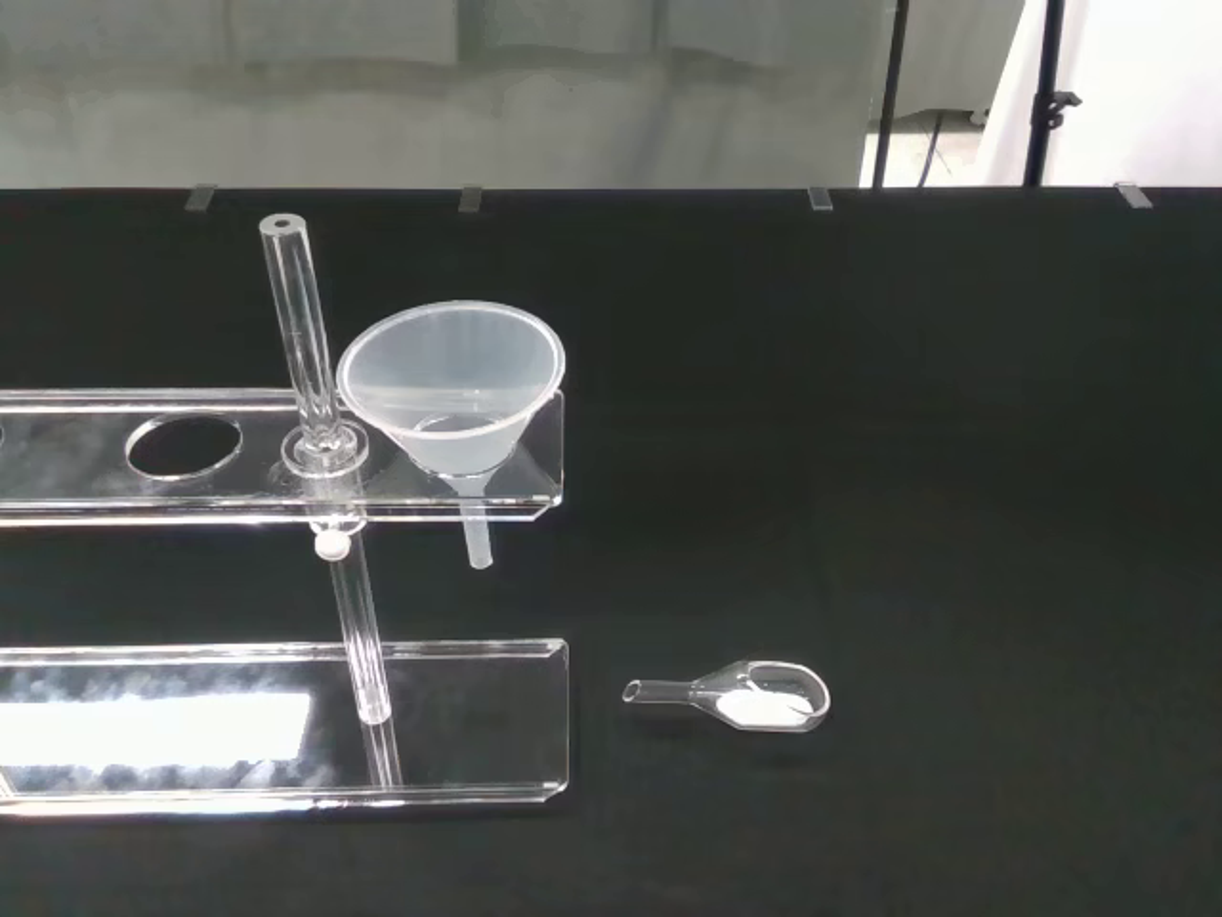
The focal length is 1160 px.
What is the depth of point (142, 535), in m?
0.702
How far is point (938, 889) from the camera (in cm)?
53.8
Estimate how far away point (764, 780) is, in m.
0.579
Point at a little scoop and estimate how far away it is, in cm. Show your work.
Pixel: (736, 696)
Edges: (623, 696), (829, 696)
Size in the image = 829 - 623 = 206 px
Actual size ≈ 10.7 cm
Distance = focal length * actual size / size in the image = 1160 * 10.7 / 206 = 60.3 cm
